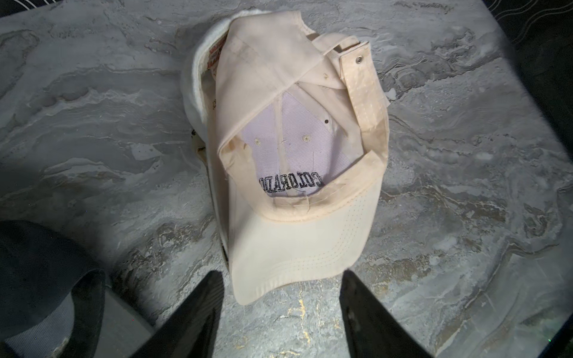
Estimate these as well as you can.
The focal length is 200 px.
Is the cream baseball cap near (x=297, y=161) still farther away than 30 cm along the line the tool tip is pointing?
[1] Yes
[2] No
2
how far sideways is the cream baseball cap near (x=297, y=161) from the tool tip
right 1.8 cm
